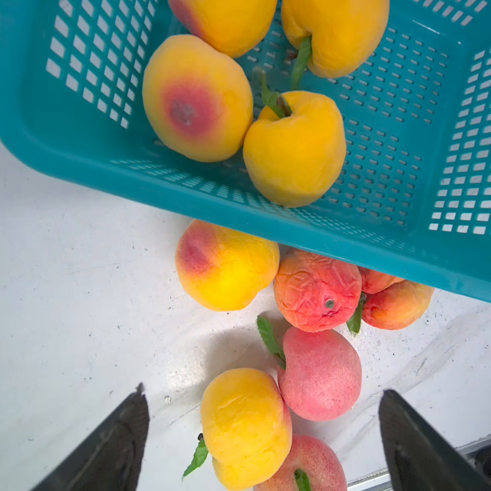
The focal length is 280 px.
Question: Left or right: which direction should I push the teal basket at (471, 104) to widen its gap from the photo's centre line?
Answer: Right

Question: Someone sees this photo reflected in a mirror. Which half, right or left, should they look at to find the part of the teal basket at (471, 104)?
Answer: Left

